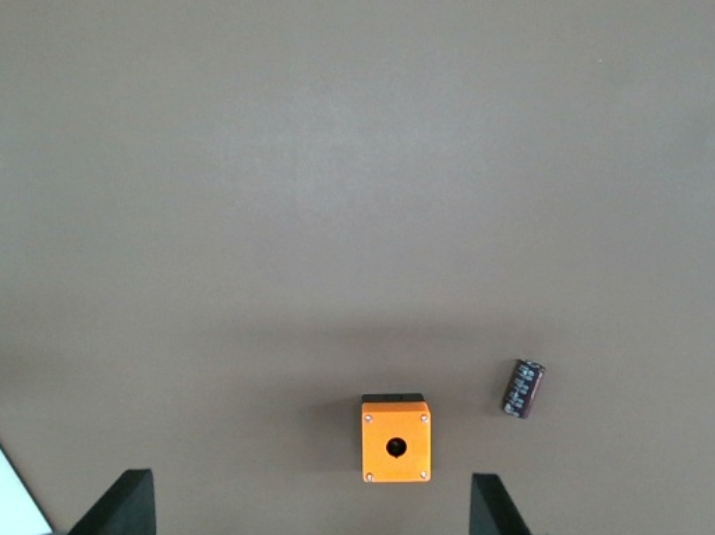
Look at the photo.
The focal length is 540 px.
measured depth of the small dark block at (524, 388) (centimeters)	59.5
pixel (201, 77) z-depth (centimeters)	59.2
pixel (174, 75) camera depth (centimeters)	59.2
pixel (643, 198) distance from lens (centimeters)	60.2
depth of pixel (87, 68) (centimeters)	59.1
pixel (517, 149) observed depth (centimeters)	59.8
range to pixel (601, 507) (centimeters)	63.3
